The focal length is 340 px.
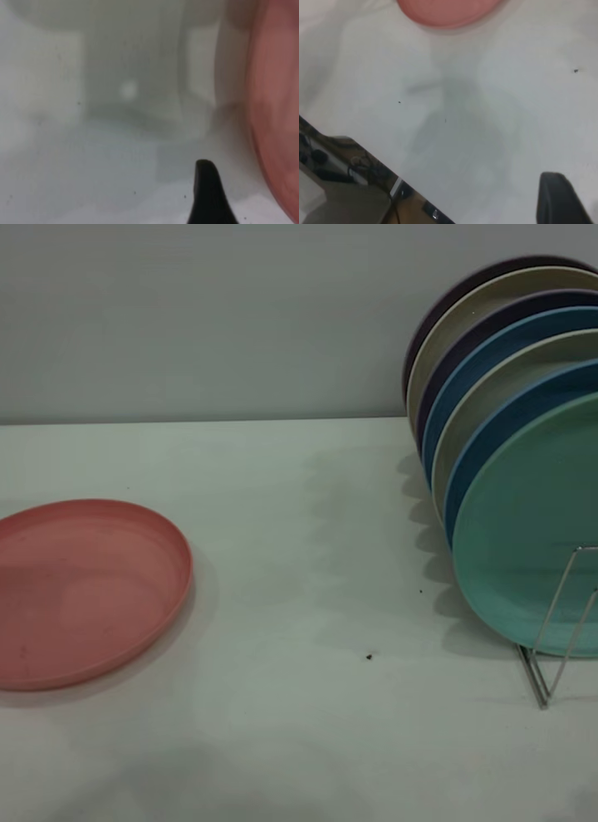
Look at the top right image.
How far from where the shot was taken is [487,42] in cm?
48.3

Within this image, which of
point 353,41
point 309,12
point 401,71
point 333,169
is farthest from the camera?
point 333,169

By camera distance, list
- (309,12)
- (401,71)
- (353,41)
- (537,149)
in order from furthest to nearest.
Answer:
(309,12)
(353,41)
(401,71)
(537,149)

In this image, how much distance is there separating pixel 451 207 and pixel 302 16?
0.472m

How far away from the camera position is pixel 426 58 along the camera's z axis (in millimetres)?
519

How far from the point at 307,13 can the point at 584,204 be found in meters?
0.581

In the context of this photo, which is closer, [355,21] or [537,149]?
[537,149]

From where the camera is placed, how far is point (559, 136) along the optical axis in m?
0.409

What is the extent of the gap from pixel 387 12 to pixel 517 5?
22.0 centimetres

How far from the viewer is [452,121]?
0.473m

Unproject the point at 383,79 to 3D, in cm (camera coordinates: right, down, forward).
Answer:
(-10.2, -5.2, 54.2)

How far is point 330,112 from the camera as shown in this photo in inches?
22.39

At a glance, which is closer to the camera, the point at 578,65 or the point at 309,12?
the point at 578,65

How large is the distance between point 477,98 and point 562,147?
5.06 inches

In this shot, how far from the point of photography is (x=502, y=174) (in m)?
0.425

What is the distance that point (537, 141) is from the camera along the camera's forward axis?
0.418 m

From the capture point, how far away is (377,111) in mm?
530

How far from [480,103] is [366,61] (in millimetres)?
218

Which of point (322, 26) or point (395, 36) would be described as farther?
point (322, 26)

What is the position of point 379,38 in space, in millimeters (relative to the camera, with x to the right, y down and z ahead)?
(-113, -121, 568)

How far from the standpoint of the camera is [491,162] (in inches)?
17.12

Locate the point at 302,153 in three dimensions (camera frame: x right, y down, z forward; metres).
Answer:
(-0.664, 0.190, 1.568)

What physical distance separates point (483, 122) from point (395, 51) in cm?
19.5
